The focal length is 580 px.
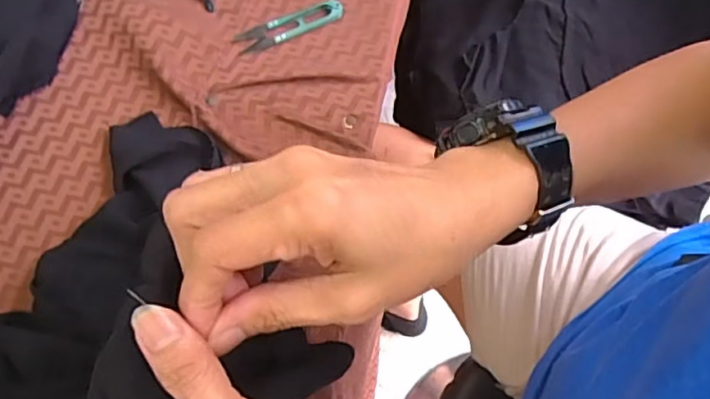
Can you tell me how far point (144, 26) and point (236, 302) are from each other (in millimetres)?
368

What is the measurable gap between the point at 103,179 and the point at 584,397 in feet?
1.306

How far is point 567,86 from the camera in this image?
0.587m

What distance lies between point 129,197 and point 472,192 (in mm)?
299

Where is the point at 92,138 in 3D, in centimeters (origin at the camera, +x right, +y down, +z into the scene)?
(-21.8, -5.0, 49.7)

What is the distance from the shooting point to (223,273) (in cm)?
21.8

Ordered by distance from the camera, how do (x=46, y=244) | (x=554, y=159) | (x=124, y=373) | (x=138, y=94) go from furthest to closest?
(x=138, y=94)
(x=46, y=244)
(x=554, y=159)
(x=124, y=373)

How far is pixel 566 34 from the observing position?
605 millimetres

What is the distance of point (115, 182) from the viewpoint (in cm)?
46.9

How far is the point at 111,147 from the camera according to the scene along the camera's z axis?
0.486 m

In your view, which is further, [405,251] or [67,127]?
[67,127]

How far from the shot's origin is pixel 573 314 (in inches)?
19.56

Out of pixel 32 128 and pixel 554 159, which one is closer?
pixel 554 159

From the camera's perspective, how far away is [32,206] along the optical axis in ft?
1.557

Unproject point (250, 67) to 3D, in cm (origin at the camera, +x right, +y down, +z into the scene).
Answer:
(-9.1, -11.6, 51.7)

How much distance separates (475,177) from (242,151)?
0.262 m

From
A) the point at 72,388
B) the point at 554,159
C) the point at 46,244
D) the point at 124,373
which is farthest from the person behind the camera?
the point at 46,244

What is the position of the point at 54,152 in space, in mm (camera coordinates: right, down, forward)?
(-246, -38, 493)

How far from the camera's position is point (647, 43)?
60.1 centimetres

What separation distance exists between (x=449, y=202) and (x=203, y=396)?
0.395 ft

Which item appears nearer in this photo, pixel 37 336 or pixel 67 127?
pixel 37 336

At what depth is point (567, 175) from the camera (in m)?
0.267

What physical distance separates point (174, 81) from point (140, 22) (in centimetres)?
7.0
